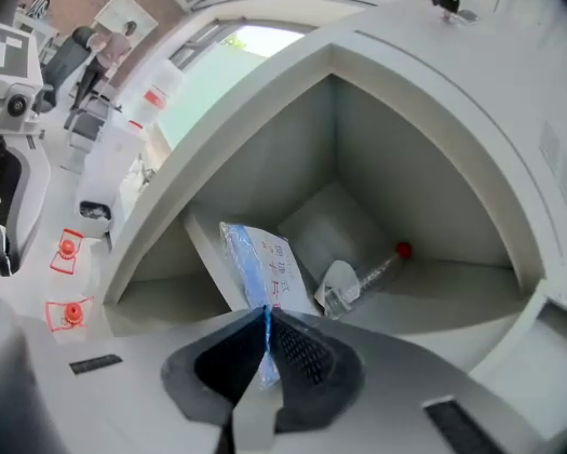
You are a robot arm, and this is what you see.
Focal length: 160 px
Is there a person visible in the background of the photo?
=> Yes, at the upper left.
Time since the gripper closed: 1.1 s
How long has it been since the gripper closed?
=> 1.1 s
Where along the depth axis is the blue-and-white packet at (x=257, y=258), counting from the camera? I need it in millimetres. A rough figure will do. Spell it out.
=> One hundred nineteen millimetres.
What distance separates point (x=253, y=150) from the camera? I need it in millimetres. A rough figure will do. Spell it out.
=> One hundred ninety-one millimetres.
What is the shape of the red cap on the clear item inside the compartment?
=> Round
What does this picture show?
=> A dark two-fingered gripper holds a blue-and-white packet in front of a pale open compartment containing a clear bottle and a white object, with a room behind.
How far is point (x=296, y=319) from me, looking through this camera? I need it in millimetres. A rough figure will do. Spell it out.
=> Ninety millimetres.
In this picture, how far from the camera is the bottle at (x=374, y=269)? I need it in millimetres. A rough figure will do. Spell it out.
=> Three hundred forty-two millimetres.
